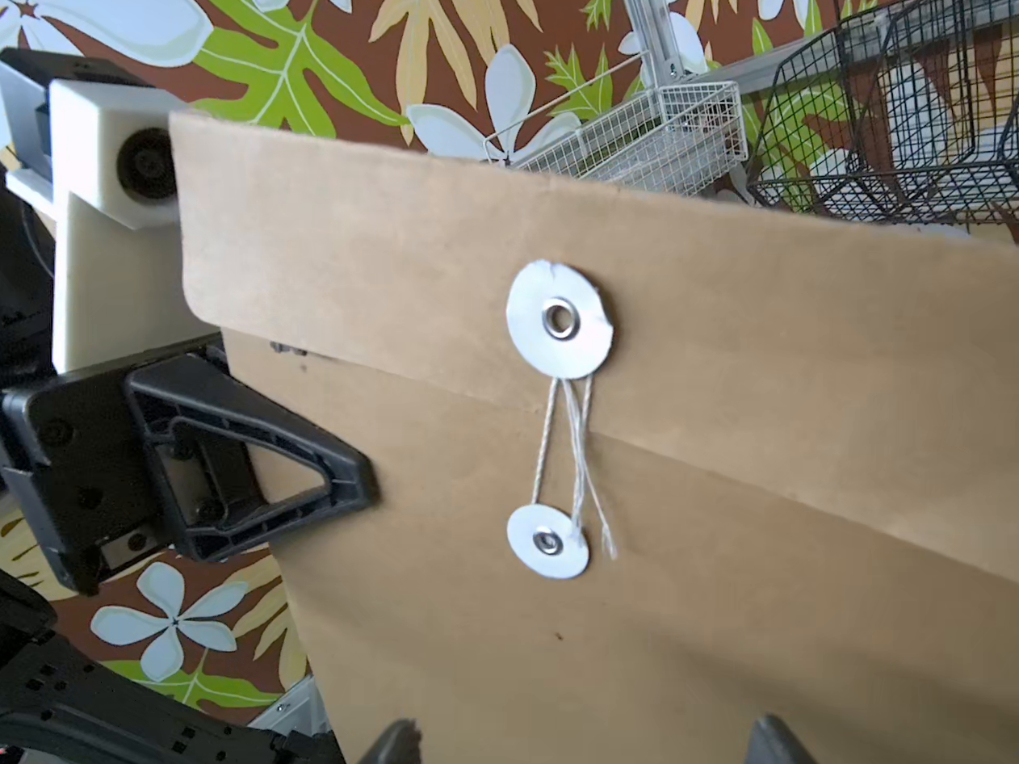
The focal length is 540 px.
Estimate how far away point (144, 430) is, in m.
0.170
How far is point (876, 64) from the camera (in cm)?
50.8
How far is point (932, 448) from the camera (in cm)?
8.4
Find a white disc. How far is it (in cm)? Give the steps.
Position in the image: (547, 545)
Edge pixels: (516, 510), (579, 573)
Apparent size = √((579 − 516)² + (573 − 510)²) = 89 px
Real size ≈ 2.2 cm
Distance = focal length × real size / apparent size = 540 × 2.2 / 89 = 13.3 cm
